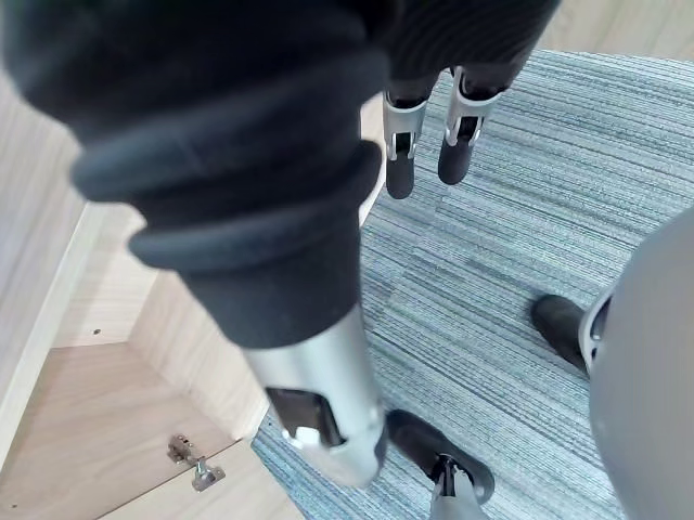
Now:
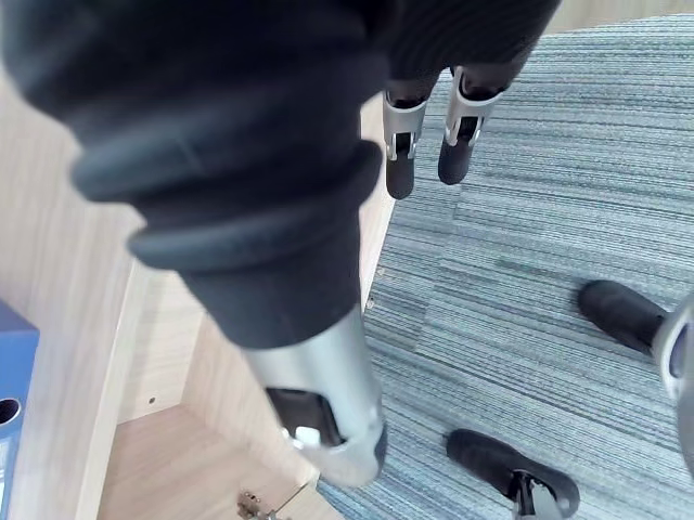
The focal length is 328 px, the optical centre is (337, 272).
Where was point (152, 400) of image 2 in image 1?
[96, 331]
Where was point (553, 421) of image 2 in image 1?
[485, 416]
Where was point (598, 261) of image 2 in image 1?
[557, 277]
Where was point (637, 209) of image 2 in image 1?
[602, 236]
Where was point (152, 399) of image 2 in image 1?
[97, 330]
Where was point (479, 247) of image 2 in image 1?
[454, 243]
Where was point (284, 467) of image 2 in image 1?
[222, 420]
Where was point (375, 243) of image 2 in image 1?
hidden
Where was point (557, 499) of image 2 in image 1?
[474, 487]
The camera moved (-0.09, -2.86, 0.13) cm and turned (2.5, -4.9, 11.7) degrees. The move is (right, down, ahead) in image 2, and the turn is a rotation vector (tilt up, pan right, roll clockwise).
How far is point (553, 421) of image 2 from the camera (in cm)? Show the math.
In image 1: (485, 416)
Lens distortion: small
Corrected for the turn = (485, 416) rotated by (-2.5, 4.9, -11.7) degrees = (553, 402)
Parallax in y = 402 − 421 = -19 px
Pixels from centre = 402 − 272 = 130 px
Depth = (focal length × move down − pixels from centre × move ahead) / parallax = (328 × (-2.86) − 130 × 0.13) / (-19) = (-938.08 − 16.9) / (-19) = -954.98 / (-19) = 50.3 cm
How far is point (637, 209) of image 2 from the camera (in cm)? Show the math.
In image 1: (602, 236)
Lens distortion: small
Corrected for the turn = (602, 236) rotated by (-2.5, 4.9, -11.7) degrees = (637, 189)
Parallax in y = 189 − 209 = -20 px
Pixels from centre = 189 − 272 = -83 px
Depth = (focal length × move down − pixels from centre × move ahead) / parallax = (328 × (-2.86) − (-83) × 0.13) / (-20) = (-938.08 − (-10.79)) / (-20) = -927.29 / (-20) = 46.4 cm
